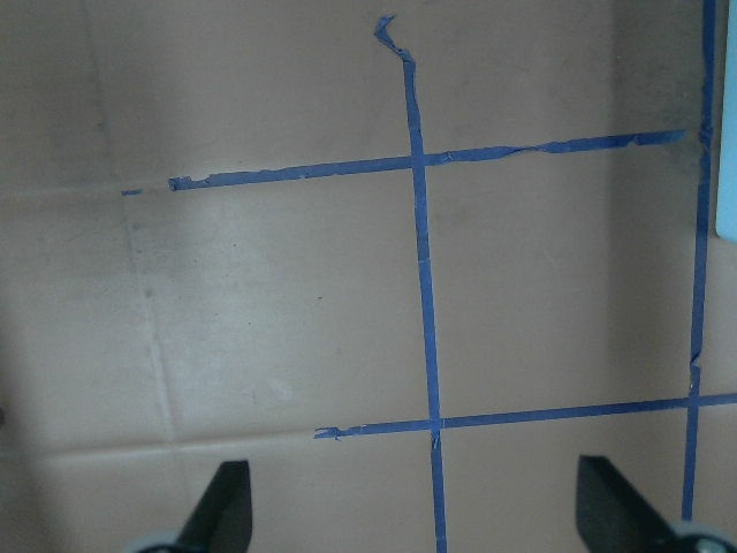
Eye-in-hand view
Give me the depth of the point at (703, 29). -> 414 mm.
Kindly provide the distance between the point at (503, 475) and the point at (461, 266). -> 207 mm.
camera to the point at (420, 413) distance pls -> 489 mm.
